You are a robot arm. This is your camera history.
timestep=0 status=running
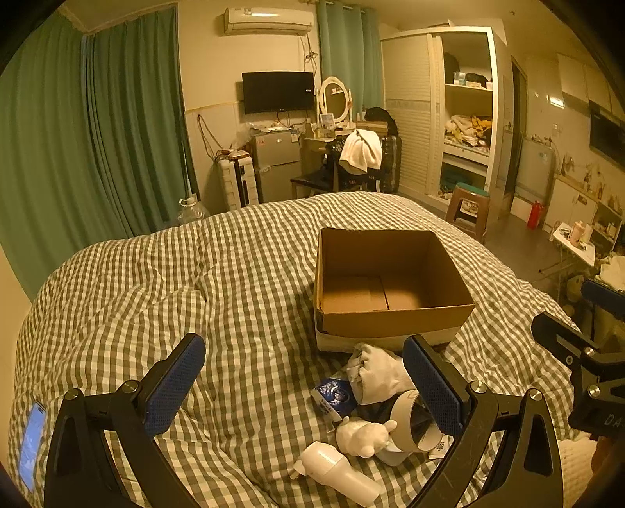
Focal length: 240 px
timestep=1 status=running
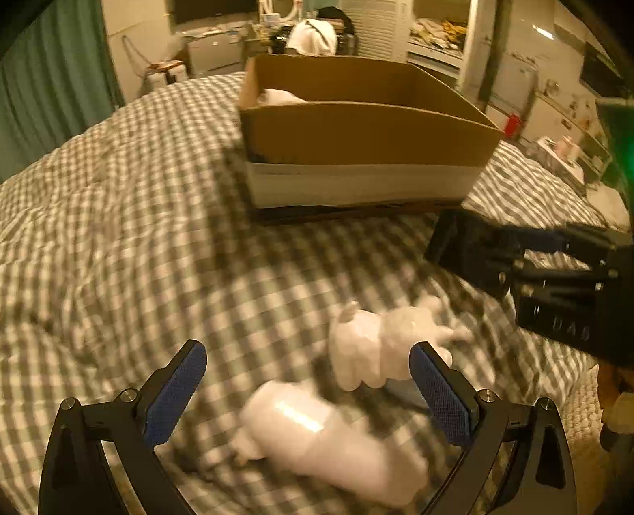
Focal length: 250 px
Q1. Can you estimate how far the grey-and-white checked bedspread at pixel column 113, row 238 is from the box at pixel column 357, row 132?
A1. My estimate is 23.4 centimetres.

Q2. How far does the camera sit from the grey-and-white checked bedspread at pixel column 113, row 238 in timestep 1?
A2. The camera is 18.4 centimetres from the grey-and-white checked bedspread at pixel column 113, row 238 in timestep 1.

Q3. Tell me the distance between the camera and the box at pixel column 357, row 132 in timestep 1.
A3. Roughly 14.5 centimetres.

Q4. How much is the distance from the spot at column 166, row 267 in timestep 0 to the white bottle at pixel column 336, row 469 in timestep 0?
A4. That's roughly 51.3 centimetres.

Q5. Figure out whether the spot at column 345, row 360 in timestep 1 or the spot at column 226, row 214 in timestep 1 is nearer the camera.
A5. Looks like the spot at column 345, row 360 in timestep 1.

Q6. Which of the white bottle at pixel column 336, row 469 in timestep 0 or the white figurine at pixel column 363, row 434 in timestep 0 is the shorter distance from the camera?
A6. The nearer one is the white bottle.

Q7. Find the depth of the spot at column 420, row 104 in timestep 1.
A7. The camera is 26.8 centimetres from the spot at column 420, row 104 in timestep 1.

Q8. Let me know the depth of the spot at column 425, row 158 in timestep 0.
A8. The depth is 225.8 centimetres.

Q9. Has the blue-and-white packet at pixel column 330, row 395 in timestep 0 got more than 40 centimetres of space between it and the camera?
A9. no

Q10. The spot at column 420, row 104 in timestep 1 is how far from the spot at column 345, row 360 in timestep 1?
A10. About 32.2 centimetres apart.

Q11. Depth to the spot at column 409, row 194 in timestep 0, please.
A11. Maybe 261.2 centimetres.

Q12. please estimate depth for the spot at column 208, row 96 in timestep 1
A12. Approximately 34.5 centimetres.

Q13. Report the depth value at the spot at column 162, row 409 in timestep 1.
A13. Estimated at 6.0 centimetres.

